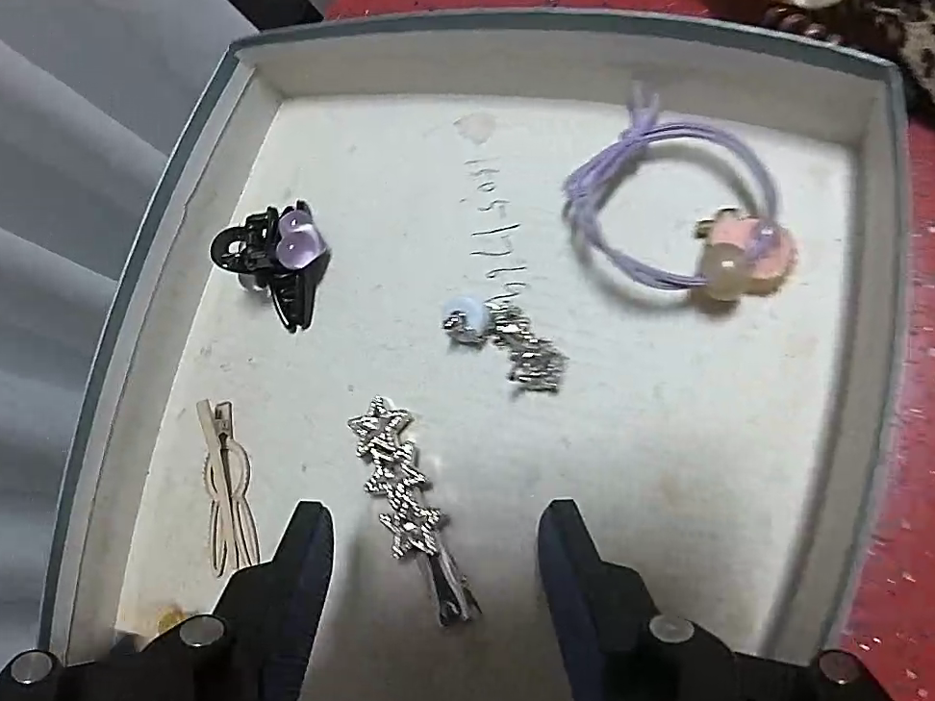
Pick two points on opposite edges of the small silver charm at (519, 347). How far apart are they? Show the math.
Physical span ≈ 3.6 cm
Edge pixels: (451, 299), (561, 377)
Apparent span = sqrt((561 - 451)^2 + (377 - 299)^2) = 135 px
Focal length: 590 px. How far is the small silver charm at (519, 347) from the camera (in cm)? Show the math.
Distance = focal length * physical span / apparent span = 590 * 3.6 / 135 = 15.7 cm
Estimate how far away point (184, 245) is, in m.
0.192
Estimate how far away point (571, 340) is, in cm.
14.6
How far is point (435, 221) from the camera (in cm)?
16.9
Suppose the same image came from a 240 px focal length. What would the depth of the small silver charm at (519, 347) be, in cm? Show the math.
Distance = focal length * physical span / apparent span = 240 * 3.6 / 135 = 6.4 cm
